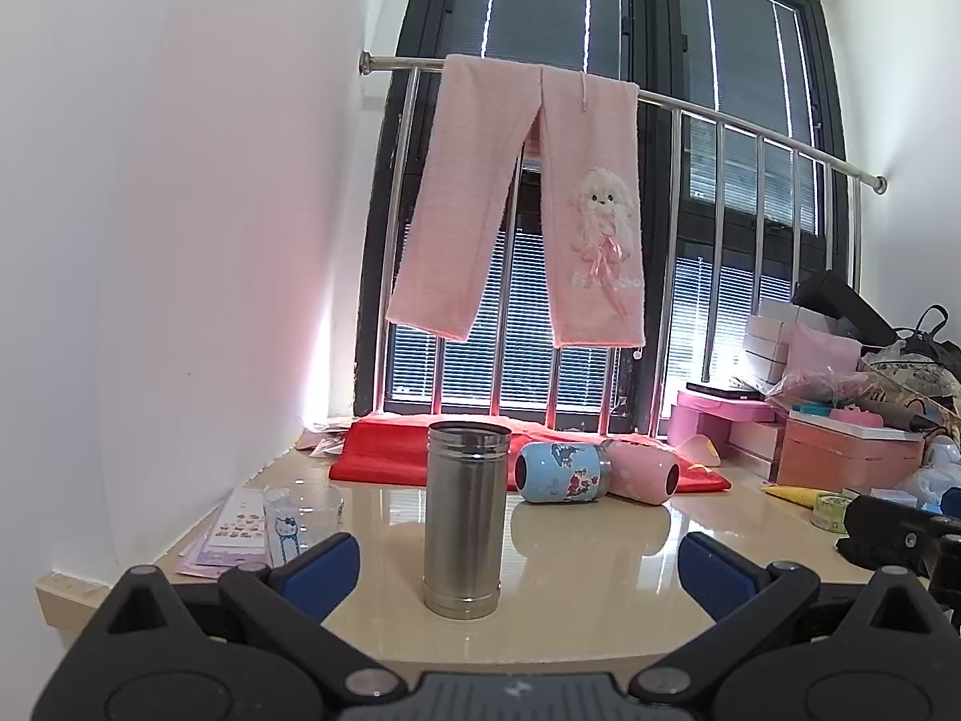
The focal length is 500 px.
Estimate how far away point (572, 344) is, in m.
1.076
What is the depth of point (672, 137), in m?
1.107
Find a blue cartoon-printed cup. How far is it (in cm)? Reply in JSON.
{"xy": [561, 472], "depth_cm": 66.2}
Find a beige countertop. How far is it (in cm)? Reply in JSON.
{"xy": [590, 569], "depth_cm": 48.6}
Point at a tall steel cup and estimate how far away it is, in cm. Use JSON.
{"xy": [466, 519], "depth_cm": 36.8}
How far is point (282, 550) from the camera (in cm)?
32.4
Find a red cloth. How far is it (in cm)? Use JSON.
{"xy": [389, 455], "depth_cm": 80.9}
